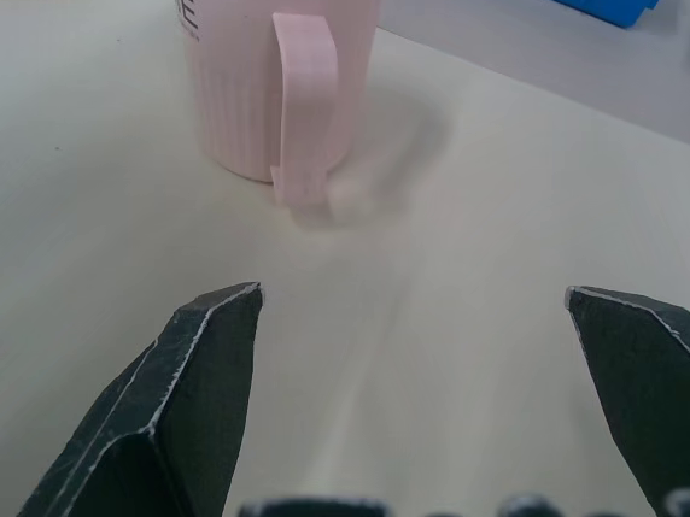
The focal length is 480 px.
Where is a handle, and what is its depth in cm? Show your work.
Position in the image: (303, 104)
Edges: (281, 111), (336, 112)
Apparent size = √((336 - 281)² + (112 - 111)²) = 55 px
Actual size ≈ 1.8 cm
Distance = focal length · actual size / apparent size = 480 · 1.8 / 55 = 15.7 cm
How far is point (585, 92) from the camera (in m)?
0.308
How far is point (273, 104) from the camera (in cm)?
17.1
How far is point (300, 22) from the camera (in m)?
0.146
